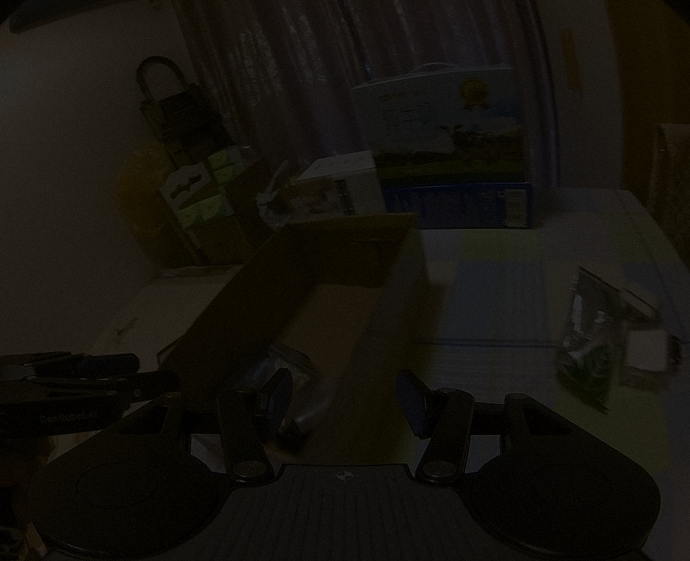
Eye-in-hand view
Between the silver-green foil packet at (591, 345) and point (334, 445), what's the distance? 11.1 in
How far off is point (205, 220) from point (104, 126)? 35.6 in
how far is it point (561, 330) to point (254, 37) 73.6 in
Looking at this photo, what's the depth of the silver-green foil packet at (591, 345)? 10.6 in
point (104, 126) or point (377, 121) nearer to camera Point (377, 121)
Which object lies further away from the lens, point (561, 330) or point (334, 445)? Point (561, 330)
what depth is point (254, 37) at 49.6 in
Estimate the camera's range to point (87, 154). 43.4 in
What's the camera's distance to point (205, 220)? 46.4 in
